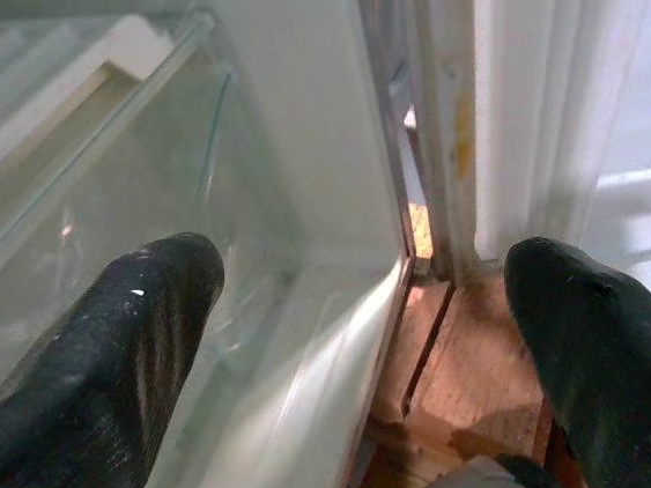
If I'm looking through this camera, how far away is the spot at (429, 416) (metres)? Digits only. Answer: 0.362
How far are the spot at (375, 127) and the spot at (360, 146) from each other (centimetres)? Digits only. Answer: 1.9
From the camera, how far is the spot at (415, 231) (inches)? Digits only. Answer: 14.9
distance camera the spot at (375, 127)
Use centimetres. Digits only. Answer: 28.7
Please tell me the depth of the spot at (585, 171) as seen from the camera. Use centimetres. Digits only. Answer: 23.0
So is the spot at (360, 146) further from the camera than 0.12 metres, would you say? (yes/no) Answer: Yes
